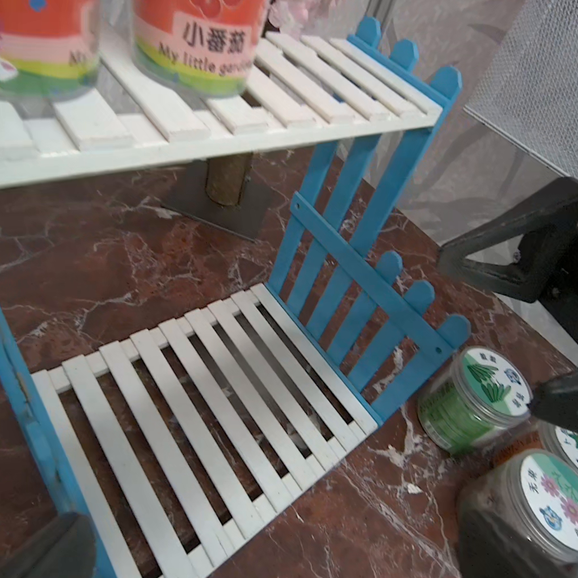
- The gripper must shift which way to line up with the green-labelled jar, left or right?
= right
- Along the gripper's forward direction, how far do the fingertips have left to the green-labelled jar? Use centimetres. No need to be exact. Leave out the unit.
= 24
